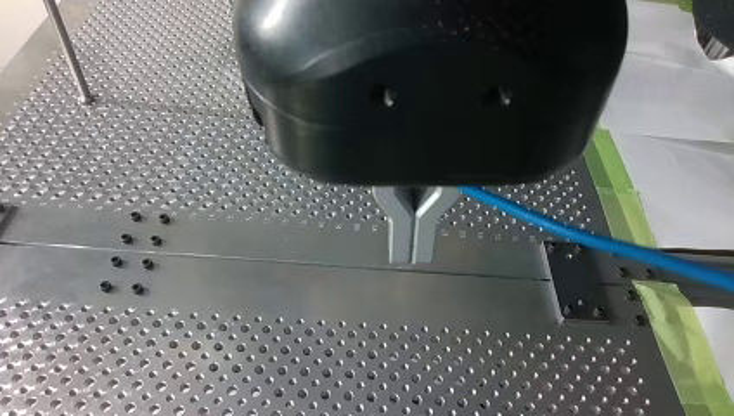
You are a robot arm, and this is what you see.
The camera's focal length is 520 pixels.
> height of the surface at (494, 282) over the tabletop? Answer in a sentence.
It's 0.0cm up.
